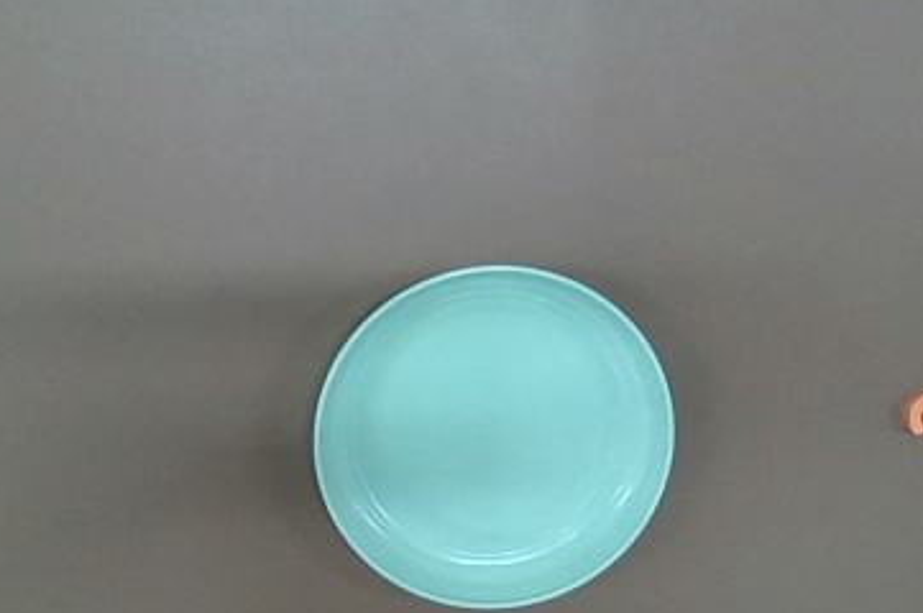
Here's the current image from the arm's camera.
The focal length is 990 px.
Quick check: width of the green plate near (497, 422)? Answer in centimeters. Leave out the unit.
20
